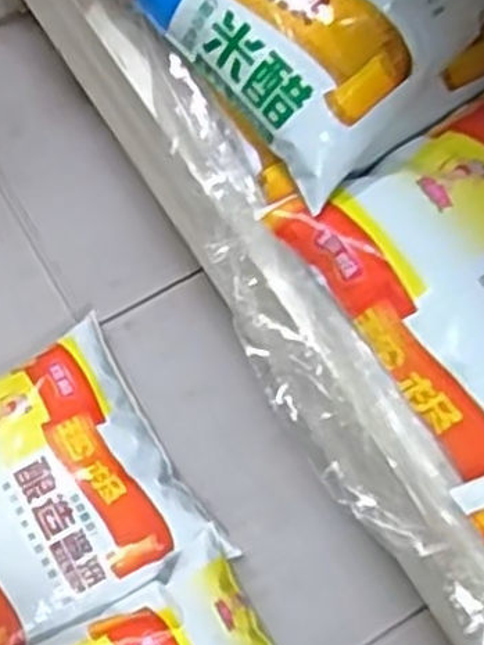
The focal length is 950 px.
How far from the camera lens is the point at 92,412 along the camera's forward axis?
1.500 feet

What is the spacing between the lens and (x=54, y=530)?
44.0 centimetres

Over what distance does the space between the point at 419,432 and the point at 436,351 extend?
0.026m

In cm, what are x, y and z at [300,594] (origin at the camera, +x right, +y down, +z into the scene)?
(2.8, 13.1, 47.4)

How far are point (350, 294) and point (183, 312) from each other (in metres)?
0.213

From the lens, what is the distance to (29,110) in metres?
0.531

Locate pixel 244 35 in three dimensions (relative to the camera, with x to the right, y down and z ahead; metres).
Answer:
(0.001, -0.092, 0.298)

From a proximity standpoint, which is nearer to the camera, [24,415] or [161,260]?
[24,415]

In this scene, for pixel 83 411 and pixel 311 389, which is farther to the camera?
pixel 83 411

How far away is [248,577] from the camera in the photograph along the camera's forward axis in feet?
1.560

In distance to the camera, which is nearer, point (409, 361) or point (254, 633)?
point (409, 361)

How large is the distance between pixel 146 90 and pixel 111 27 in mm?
30

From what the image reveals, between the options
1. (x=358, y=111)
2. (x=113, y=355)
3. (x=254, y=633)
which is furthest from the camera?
(x=113, y=355)

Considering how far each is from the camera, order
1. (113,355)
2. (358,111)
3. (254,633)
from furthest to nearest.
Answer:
(113,355) > (254,633) > (358,111)

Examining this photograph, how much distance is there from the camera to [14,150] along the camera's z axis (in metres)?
0.529

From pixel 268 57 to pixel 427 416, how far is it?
124 mm

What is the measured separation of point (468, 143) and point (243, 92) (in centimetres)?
7.7

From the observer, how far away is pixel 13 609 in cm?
43.8

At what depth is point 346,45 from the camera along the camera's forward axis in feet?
0.968

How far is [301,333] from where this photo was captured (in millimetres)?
317

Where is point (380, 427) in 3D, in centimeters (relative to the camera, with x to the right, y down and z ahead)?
(4.3, 3.3, 30.6)

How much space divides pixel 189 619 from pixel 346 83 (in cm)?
24.8

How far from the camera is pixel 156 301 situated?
0.511m
